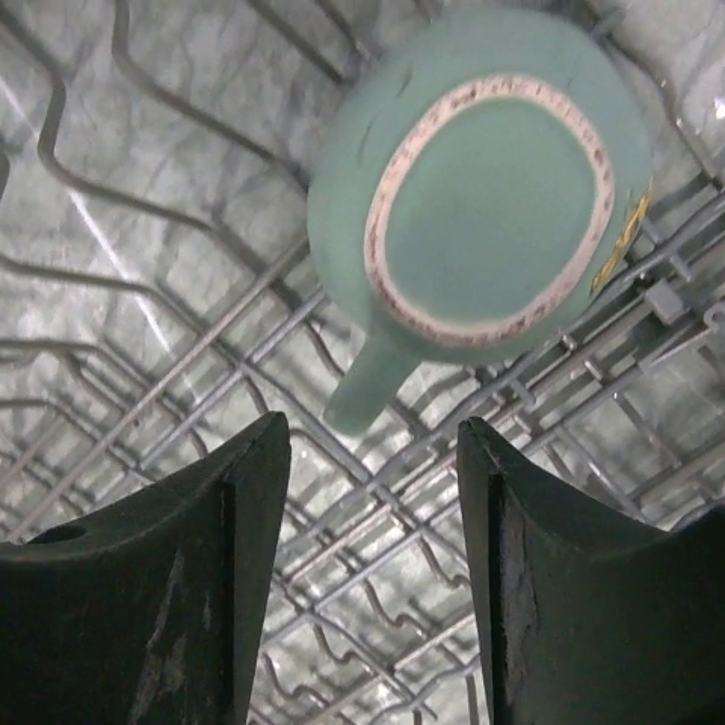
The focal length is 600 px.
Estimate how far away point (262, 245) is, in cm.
18.3
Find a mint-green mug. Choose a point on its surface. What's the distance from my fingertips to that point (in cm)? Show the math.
Where the fingertips would meet: pixel (384, 425), depth ~ 14.9 cm
Mint-green mug: pixel (481, 189), depth ~ 10.5 cm
Forward = object depth - fingertip depth = 10.5 - 14.9 = -4.4 cm
Right of the fingertips ~ 1.8 cm
Down from the fingertips ~ -4.7 cm
Straight-line distance = sqrt(forward**2 + right**2 + down**2) = sqrt((-4.4)**2 + 1.8**2 + (-4.7)**2) = 6.7 cm
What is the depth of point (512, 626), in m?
0.084
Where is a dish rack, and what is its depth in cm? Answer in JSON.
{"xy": [706, 385], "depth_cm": 19.4}
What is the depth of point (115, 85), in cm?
16.8
